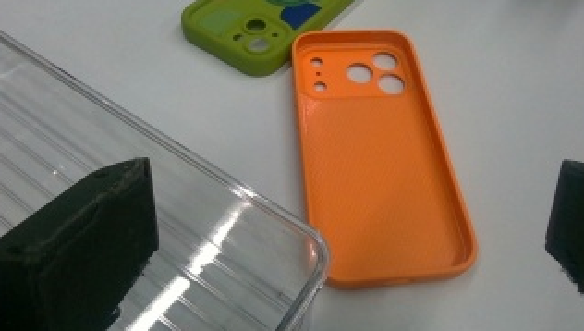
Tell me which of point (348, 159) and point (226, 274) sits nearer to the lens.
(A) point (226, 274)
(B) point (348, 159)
(A)
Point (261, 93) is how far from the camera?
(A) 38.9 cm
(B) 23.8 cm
(B)
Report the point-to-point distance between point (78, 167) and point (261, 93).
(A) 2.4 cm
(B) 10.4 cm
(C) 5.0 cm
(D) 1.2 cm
(B)
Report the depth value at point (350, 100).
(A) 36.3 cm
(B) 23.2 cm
(B)
